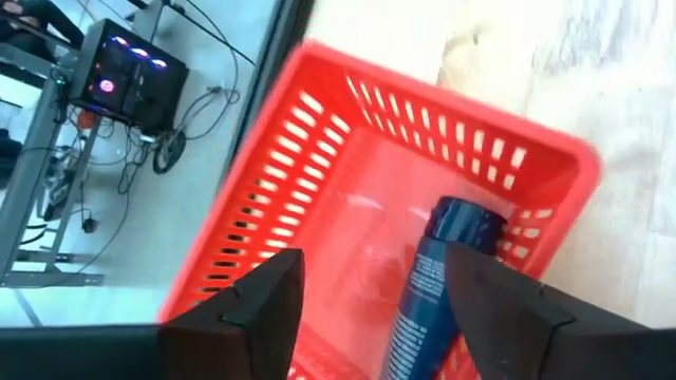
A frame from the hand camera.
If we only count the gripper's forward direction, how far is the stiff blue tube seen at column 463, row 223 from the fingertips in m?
0.023 m
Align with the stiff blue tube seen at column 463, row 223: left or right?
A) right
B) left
A
